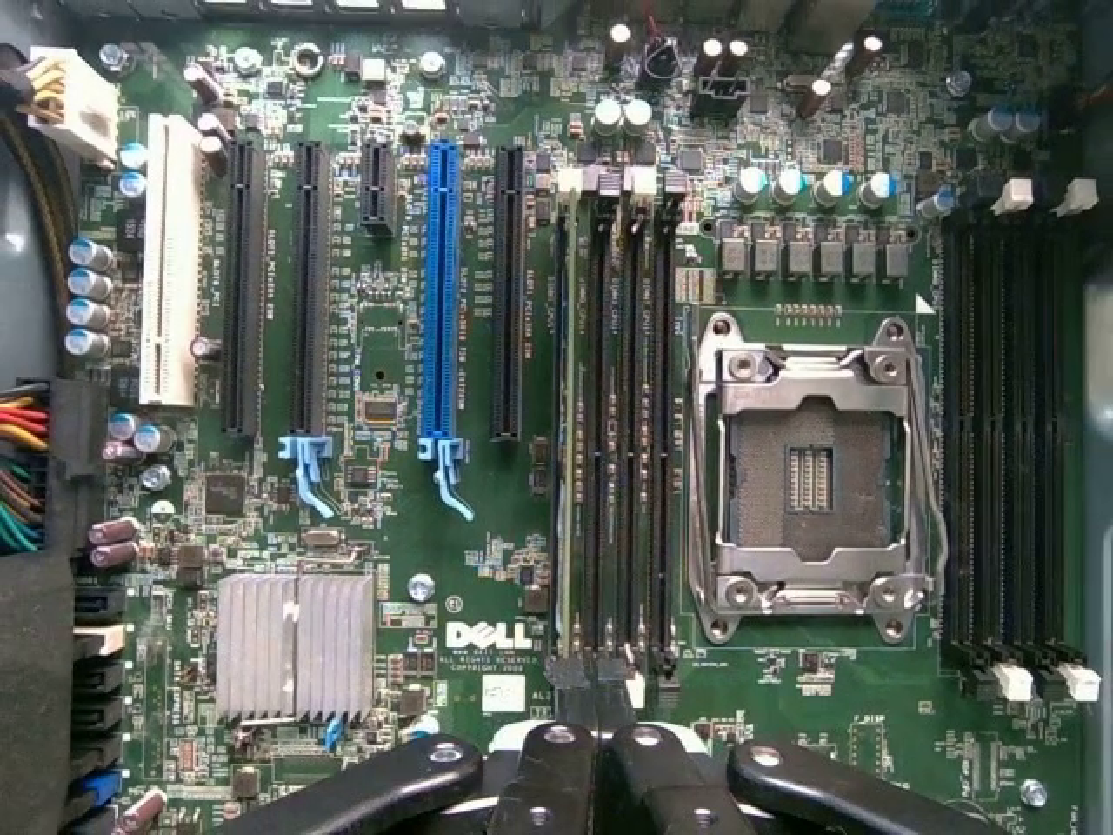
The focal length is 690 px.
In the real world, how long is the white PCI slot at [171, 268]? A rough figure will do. ~86 mm
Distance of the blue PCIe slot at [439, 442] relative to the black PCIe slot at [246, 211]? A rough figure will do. ~92 mm
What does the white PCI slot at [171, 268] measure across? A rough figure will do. ~16 mm
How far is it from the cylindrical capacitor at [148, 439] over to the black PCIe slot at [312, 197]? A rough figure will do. ~88 mm
